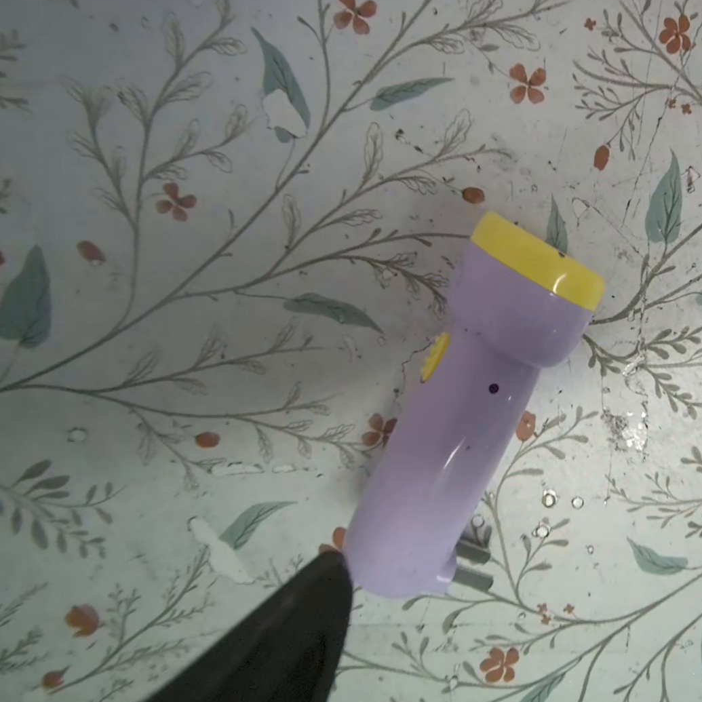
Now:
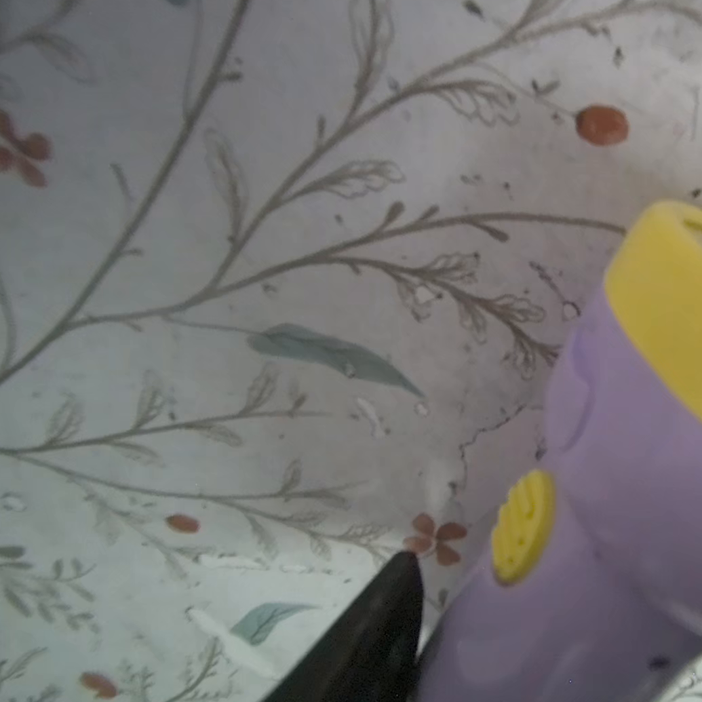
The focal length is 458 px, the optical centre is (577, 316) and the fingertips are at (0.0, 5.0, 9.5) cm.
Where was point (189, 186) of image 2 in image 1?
[269, 220]
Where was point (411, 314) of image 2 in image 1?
[379, 285]
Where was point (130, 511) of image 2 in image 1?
[170, 433]
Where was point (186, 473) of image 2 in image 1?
[220, 398]
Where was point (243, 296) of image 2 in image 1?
[286, 277]
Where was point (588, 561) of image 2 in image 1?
[470, 343]
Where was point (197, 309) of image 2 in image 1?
[257, 286]
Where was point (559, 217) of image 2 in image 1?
[455, 234]
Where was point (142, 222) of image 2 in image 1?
[237, 239]
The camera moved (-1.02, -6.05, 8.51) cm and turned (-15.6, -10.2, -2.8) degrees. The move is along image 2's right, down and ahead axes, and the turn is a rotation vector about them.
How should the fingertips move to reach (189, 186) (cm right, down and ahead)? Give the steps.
In image 1: (269, 220)
Lens distortion: small
Without the rotation = (269, 220) rotated by (15.6, 10.2, 2.8) degrees = (360, 82)
Parallax in x = 360 - 189 = 171 px
Pixels from centre = 360 - 577 = -217 px
Depth = (focal length * move right - pixels from centre * move ahead) / parallax = (458 * (-1.02) - (-217) * 8.51) / 171 = (-467.16 - (-1846.67)) / 171 = 1379.51 / 171 = 8.1 cm
Right of the camera = (x - centre x) * depth / focal length = (189 - 577) * 8.1 / 458 = -6.9 cm
Down from the camera = (y - centre y) * depth / focal length = (186 - 316) * 8.1 / 458 = -2.3 cm
Offset = (right, down, depth) - fingertips = (-6.9, -2.3, 8.1) - (0.0, 5.0, 9.5) = (-6.9, -7.3, -1.4) cm
Between the fingers? no
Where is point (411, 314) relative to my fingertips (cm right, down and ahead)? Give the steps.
In image 1: (379, 285)
Lens distortion: small
Without the rotation = (379, 285) rotated by (15.6, 10.2, 2.8) degrees = (466, 152)
Parallax in y = 152 - 314 = -162 px
Pixels from centre = 152 - 316 = -164 px
Depth = (focal length * move down - pixels from centre * move ahead) / parallax = (458 * (-6.05) - (-164) * 8.51) / (-162) = (-2770.9 - (-1395.64)) / (-162) = -1375.26 / (-162) = 8.5 cm
Right of the camera = (x - centre x) * depth / focal length = (411 - 577) * 8.5 / 458 = -3.1 cm
Down from the camera = (y - centre y) * depth / focal length = (314 - 316) * 8.5 / 458 = 0.0 cm
Offset = (right, down, depth) - fingertips = (-3.1, 0.0, 8.5) - (0.0, 5.0, 9.5) = (-3.1, -5.0, -1.0) cm
Between the fingers? no
